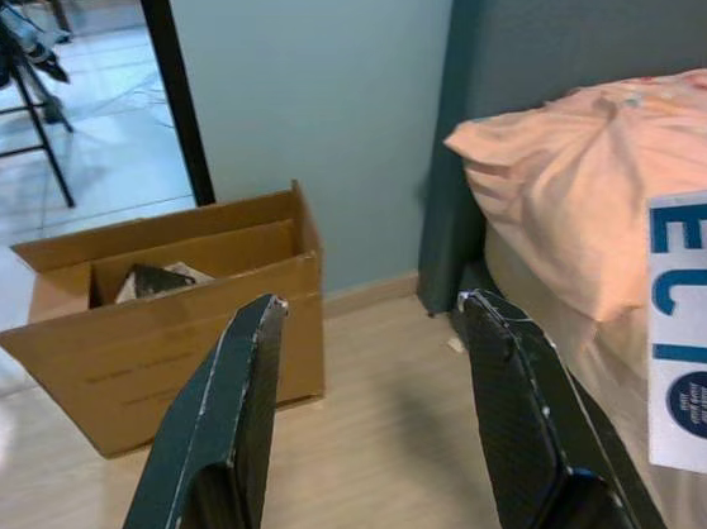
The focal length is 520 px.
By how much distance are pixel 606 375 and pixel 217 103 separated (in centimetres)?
63.7

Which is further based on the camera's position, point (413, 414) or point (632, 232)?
point (413, 414)

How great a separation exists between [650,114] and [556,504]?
779 millimetres

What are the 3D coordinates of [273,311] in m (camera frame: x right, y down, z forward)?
(-0.015, 0.009, 0.099)

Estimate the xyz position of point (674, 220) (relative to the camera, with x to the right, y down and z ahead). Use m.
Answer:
(0.190, -0.026, 0.309)

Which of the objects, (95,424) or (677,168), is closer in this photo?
(677,168)

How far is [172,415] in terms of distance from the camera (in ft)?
0.240

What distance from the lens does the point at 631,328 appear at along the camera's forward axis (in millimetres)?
642

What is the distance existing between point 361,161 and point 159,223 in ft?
1.122

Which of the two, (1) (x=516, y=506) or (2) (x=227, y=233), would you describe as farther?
(2) (x=227, y=233)

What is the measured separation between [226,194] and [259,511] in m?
0.789

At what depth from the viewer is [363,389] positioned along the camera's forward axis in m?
1.016

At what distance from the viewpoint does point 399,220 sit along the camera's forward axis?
1.005m

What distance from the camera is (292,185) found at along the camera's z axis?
85.6cm

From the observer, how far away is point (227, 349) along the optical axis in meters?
0.084

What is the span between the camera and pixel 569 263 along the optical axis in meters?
0.646

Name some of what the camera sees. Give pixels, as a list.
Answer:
- open cardboard box [166, 315]

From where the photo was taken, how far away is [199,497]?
0.214 feet
